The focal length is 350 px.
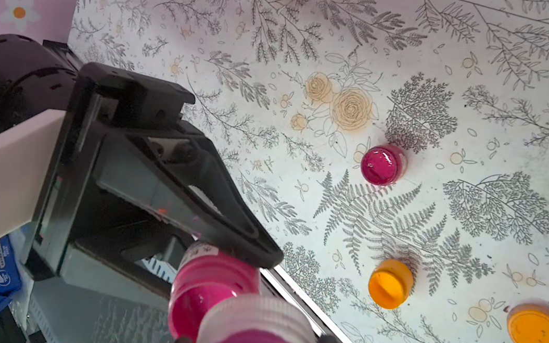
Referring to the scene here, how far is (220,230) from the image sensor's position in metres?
0.135

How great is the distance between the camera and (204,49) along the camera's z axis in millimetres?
434

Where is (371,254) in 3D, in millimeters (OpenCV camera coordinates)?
(93, 75, 350)

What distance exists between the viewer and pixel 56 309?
689mm

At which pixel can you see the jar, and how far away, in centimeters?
(207, 287), 12.3 centimeters

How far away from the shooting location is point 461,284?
1.020 ft

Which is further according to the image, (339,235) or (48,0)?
(48,0)

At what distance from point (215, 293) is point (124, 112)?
88 millimetres

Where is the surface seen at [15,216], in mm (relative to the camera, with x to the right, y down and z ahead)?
(-111, 18, 143)

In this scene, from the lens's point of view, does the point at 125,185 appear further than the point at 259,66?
No

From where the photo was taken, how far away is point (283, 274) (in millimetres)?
407

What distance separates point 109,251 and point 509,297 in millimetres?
302

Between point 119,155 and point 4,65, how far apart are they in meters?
0.118

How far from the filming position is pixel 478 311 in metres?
0.307

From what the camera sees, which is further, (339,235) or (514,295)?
(339,235)

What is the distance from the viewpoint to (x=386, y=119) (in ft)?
1.079

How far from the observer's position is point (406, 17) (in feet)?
1.019

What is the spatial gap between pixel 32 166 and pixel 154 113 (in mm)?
55
